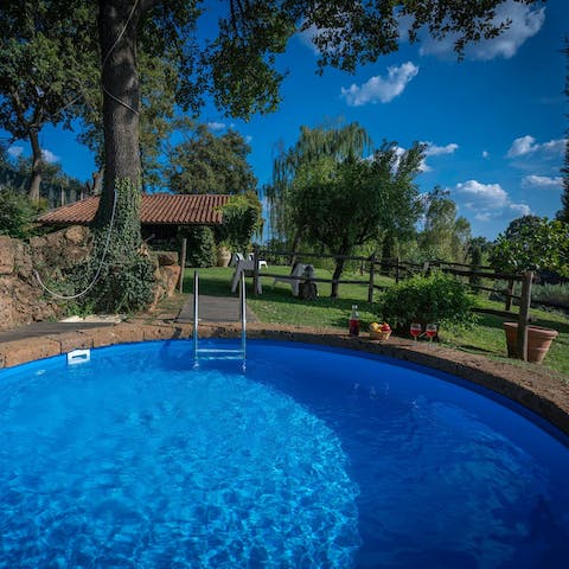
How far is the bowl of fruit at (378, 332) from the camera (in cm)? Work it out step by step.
Edges: (369, 331), (391, 331)
True size ≈ 34.4 cm
Size in the image = 391 - 369 = 22 px
Focal length ≈ 360 px
Depth = focal length × true size / size in the image = 360 × 34.4 / 22 = 562.9 cm
